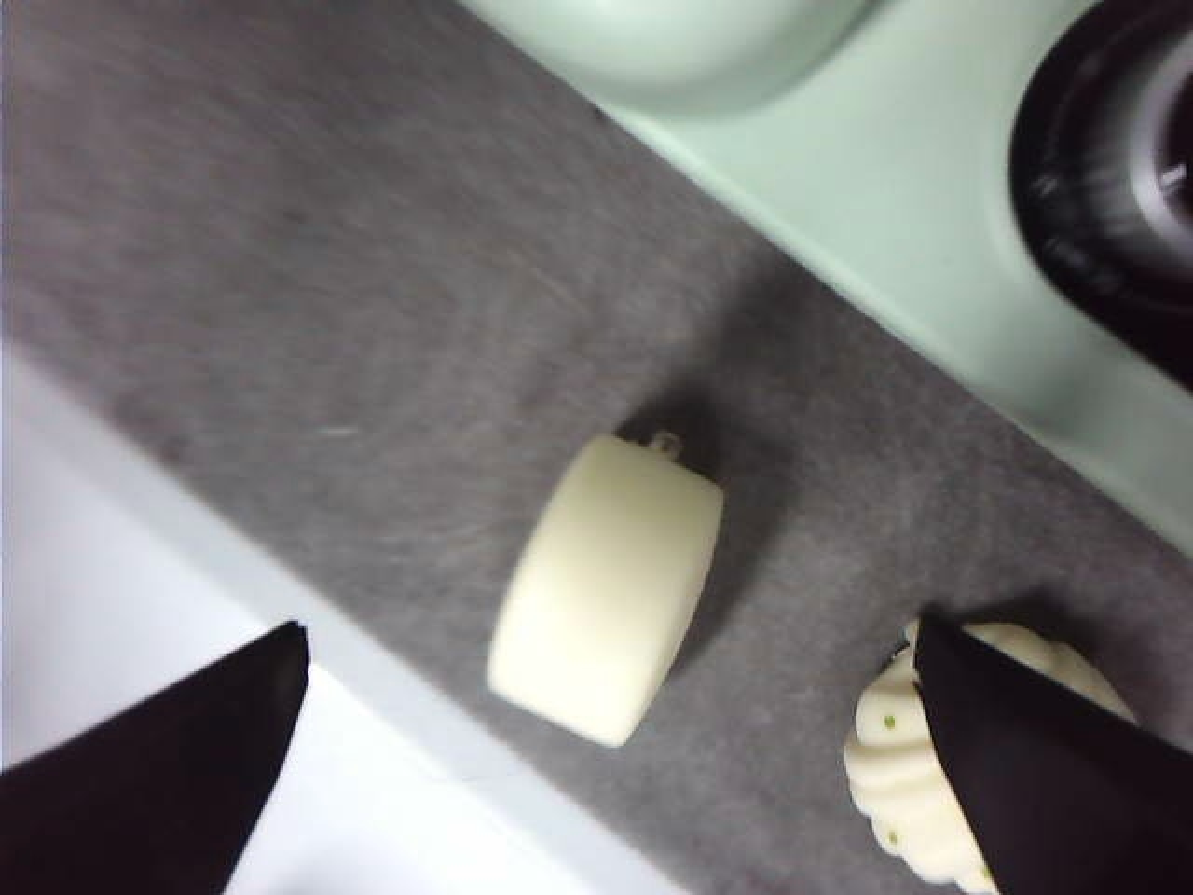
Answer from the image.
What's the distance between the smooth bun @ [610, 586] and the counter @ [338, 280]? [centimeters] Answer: around 10.3 cm
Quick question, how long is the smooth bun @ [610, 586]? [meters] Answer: around 0.066 m
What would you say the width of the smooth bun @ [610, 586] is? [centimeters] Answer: around 3.6 cm
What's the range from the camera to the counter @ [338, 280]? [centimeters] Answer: around 20.4 cm
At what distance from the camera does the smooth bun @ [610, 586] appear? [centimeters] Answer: around 16.2 cm
